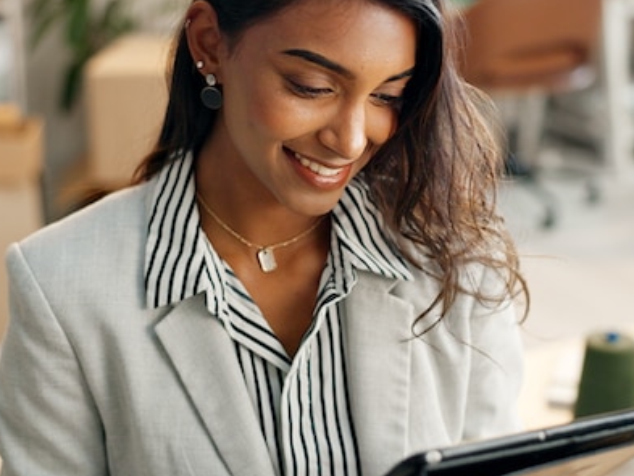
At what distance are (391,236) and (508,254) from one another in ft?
0.43

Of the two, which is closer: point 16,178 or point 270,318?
point 270,318

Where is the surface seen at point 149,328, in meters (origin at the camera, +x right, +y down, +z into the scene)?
(-0.16, 0.09, 1.44)

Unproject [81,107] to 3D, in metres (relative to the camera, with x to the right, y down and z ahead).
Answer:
(-0.77, -0.43, 4.86)

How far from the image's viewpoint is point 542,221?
4775 mm

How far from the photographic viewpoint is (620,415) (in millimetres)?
1242

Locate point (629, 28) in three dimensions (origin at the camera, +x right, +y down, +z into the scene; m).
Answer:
(1.27, -0.85, 5.95)

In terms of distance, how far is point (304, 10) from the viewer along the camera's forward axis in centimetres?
134

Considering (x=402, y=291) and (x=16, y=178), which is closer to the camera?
(x=402, y=291)

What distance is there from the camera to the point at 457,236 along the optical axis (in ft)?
5.14

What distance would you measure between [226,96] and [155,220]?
0.15 metres

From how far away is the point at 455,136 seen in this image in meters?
1.51

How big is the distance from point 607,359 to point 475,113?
0.59 m

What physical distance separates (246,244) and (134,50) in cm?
279

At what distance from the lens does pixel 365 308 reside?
1.52 m

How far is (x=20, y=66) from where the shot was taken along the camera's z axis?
14.2 ft

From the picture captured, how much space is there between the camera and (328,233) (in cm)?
159

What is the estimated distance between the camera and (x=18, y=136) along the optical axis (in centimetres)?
393

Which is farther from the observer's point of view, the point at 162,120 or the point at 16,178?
the point at 16,178

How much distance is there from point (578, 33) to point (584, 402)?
9.03ft

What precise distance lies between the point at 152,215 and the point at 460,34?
44cm
